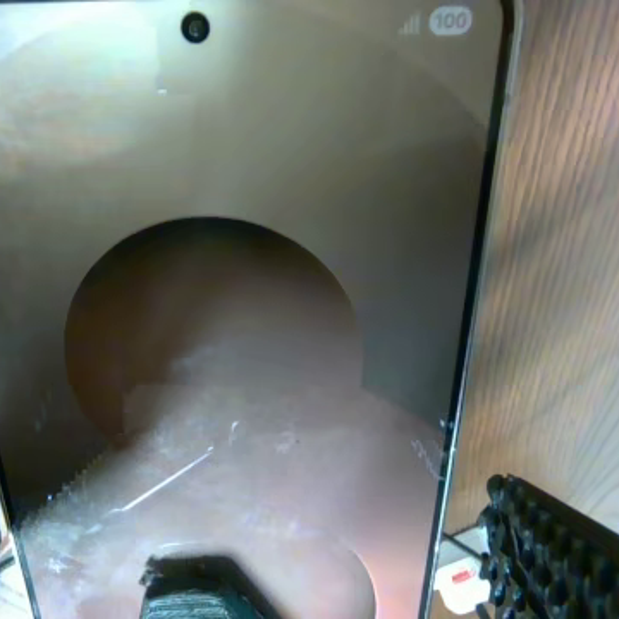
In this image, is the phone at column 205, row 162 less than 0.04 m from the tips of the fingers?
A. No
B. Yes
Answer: A.
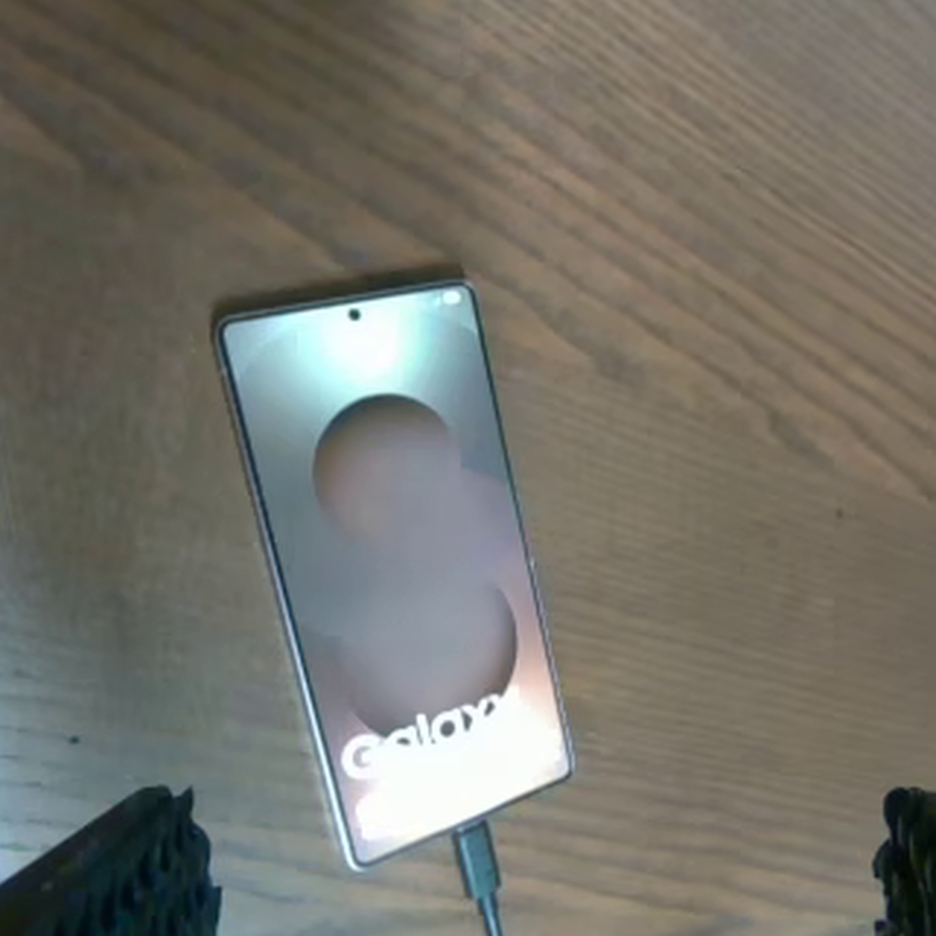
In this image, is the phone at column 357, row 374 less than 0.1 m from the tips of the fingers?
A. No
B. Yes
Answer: A.
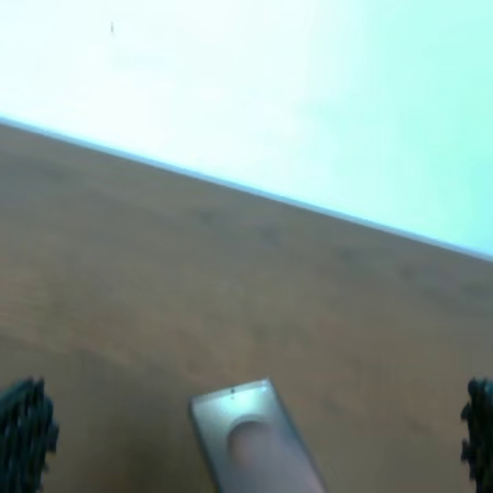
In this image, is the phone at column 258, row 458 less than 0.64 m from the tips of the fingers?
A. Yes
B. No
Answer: A.
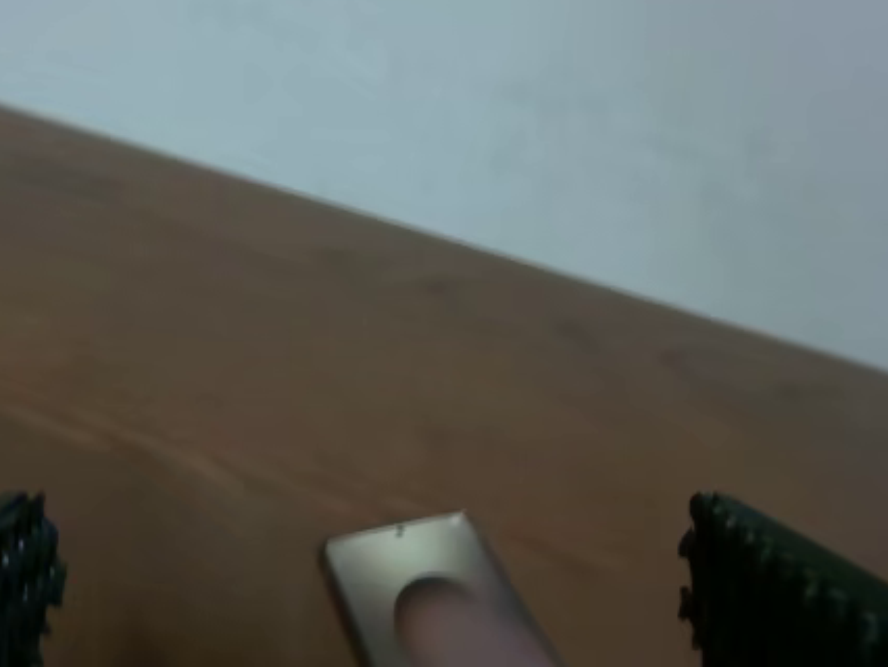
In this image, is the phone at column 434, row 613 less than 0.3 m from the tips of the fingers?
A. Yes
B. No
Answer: A.
